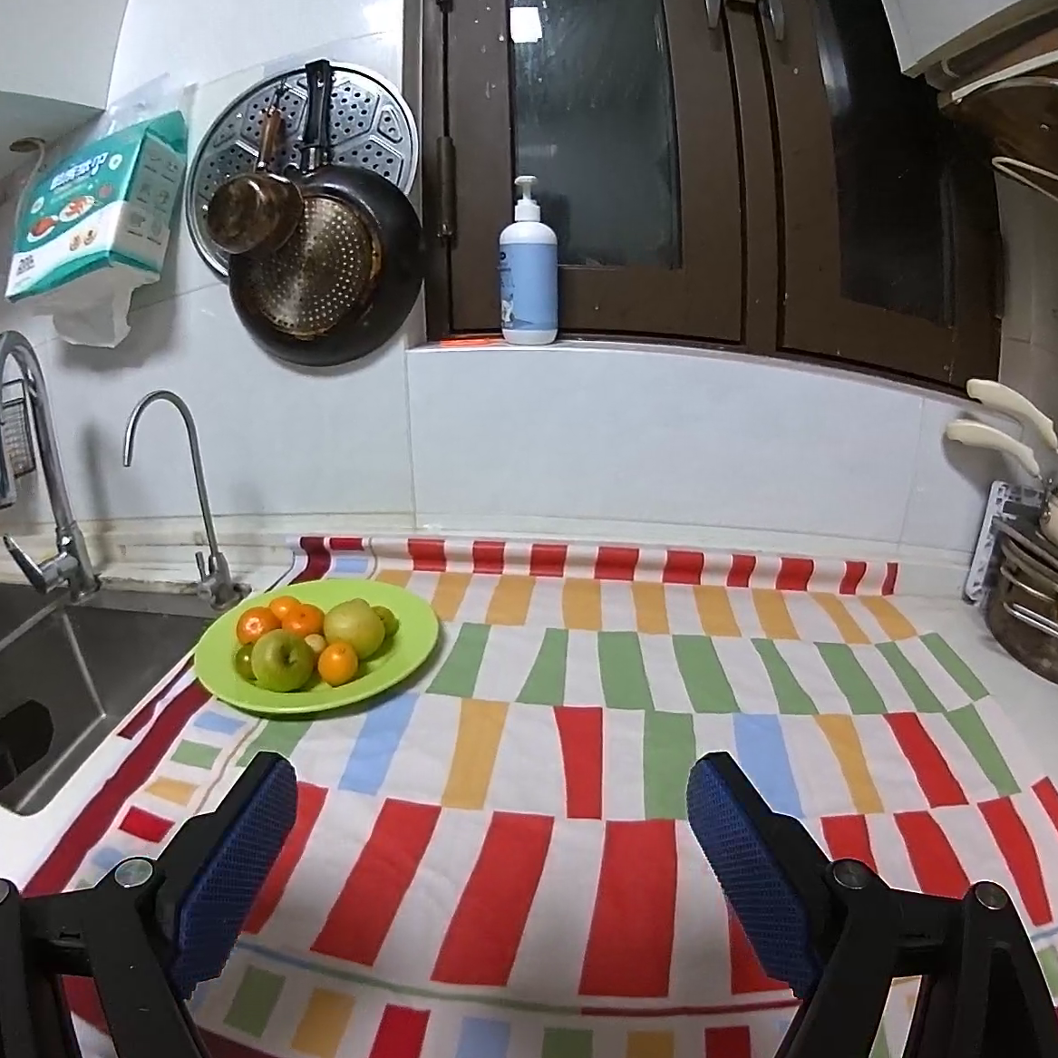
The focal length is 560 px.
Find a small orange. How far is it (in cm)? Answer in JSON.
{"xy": [340, 661], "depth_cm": 41.9}
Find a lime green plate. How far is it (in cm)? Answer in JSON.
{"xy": [405, 653], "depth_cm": 46.0}
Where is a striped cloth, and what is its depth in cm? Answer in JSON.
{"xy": [491, 943], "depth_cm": 24.2}
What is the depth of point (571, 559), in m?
0.60
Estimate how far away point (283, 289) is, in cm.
48.4
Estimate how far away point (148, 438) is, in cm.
63.2
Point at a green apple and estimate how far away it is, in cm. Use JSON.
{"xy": [285, 661], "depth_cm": 40.3}
